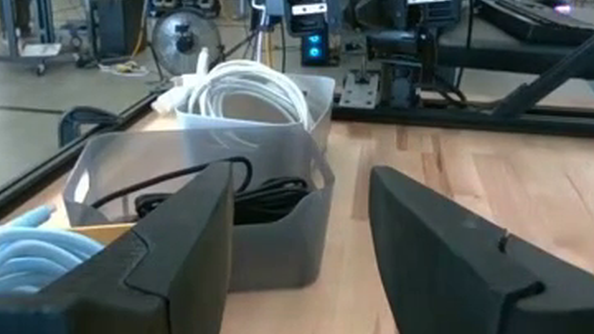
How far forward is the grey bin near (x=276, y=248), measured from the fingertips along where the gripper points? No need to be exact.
7 in
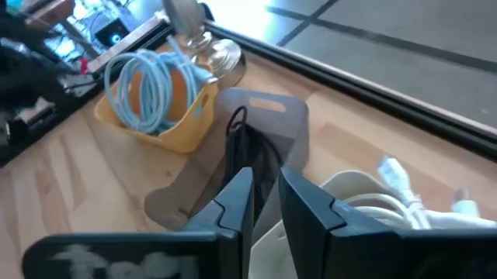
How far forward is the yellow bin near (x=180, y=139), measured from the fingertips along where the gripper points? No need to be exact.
10 in
